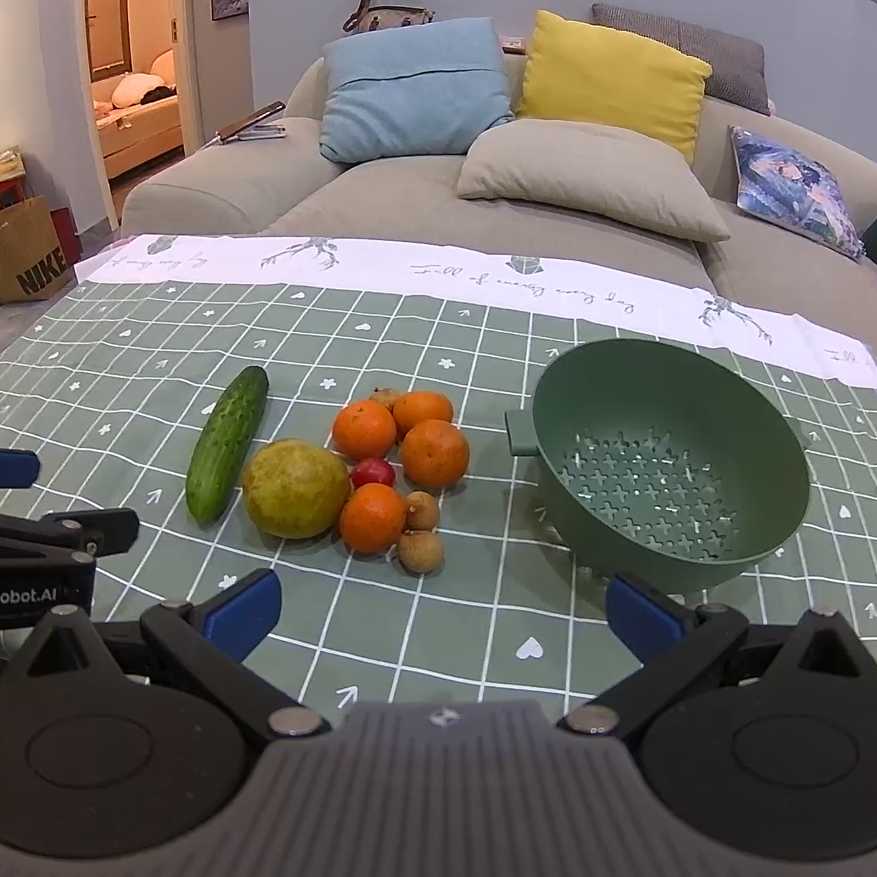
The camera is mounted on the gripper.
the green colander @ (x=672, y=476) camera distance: 37.0 cm
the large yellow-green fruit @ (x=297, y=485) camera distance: 28.6 cm
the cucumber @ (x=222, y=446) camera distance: 33.3 cm
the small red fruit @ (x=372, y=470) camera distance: 33.6 cm
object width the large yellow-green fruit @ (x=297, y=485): 6.5 cm
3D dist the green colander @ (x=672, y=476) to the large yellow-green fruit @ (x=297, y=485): 27.8 cm
